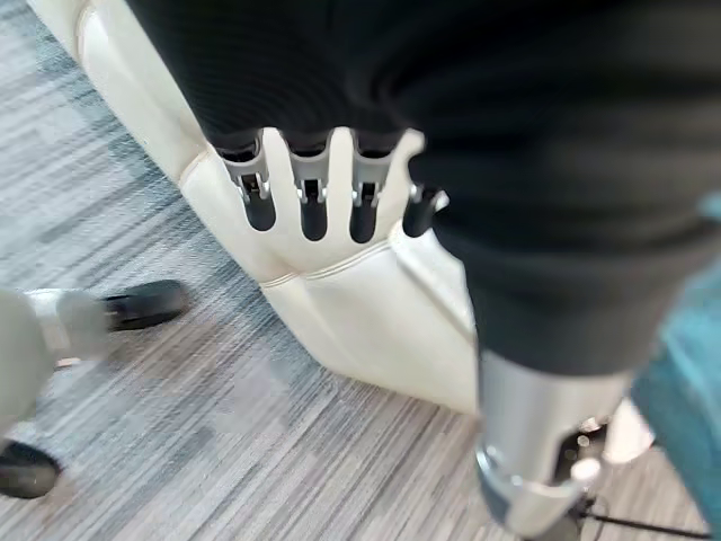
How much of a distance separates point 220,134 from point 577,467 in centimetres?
11.3

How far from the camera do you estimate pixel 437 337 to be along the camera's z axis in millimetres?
362

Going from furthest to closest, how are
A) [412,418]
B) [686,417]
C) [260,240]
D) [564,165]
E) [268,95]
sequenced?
[412,418], [260,240], [686,417], [268,95], [564,165]

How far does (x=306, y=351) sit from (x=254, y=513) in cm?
28.4

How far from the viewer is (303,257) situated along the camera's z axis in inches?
16.94

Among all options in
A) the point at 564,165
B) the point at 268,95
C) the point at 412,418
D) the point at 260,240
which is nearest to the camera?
the point at 564,165

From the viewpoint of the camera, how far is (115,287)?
0.539m

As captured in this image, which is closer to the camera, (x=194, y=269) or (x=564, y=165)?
(x=564, y=165)

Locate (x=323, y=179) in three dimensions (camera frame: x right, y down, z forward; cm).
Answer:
(-2.1, -5.2, 16.5)

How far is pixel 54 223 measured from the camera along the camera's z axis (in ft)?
1.691

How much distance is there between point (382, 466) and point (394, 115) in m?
0.767

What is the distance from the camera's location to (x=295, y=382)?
64.6 cm

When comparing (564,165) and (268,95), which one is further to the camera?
(268,95)

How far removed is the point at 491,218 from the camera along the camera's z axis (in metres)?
0.058

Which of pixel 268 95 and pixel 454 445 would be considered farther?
pixel 454 445

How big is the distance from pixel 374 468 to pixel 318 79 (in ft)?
2.494

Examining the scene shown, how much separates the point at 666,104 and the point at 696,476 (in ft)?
1.197

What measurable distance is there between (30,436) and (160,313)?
226 millimetres

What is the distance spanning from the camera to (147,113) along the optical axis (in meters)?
0.491

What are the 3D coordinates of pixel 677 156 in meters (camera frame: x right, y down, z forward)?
(0.040, -0.017, 0.045)

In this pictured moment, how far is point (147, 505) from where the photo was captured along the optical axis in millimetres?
540

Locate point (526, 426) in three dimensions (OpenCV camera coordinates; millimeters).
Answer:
(32, 27, 71)

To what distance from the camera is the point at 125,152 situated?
0.558 m
